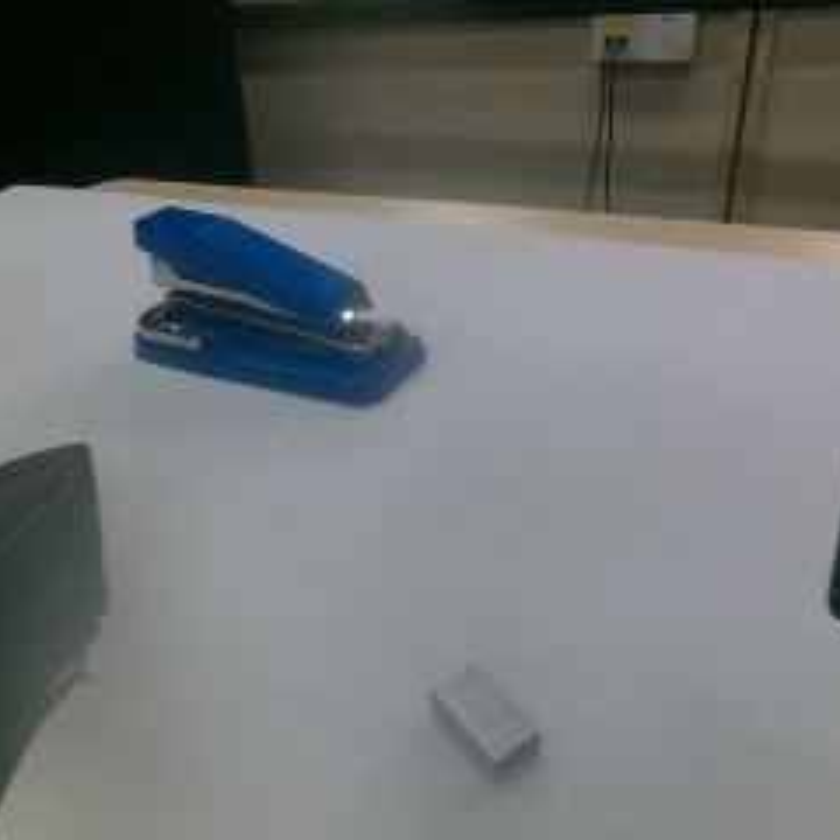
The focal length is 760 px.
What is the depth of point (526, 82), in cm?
140.9
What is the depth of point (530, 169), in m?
1.49
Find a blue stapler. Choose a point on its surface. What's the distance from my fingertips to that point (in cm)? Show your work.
Where the fingertips would meet: at (454, 463), depth ≈ 11.2 cm
Blue stapler: at (257, 323), depth ≈ 32.0 cm
Forward = object depth - fingertip depth = 32.0 - 11.2 = 20.8 cm
Right of the fingertips ≈ -6.7 cm
Down from the fingertips ≈ -4.6 cm
Total distance = sqrt(forward^2 + right^2 + down^2) = sqrt(20.8^2 + (-6.7)^2 + (-4.6)^2) = 22.3 cm
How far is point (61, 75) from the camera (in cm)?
102.7
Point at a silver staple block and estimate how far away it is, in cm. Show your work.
Location: (474, 708)
Edges: (444, 679), (523, 758)
Span in the image = sqrt((523 - 444)^2 + (758 - 679)^2) = 112 px
Real span ≈ 2.5 cm
Distance = focal length * real span / span in the image = 760 * 2.5 / 112 = 17.0 cm
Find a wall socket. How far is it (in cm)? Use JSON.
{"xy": [656, 36], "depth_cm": 129.4}
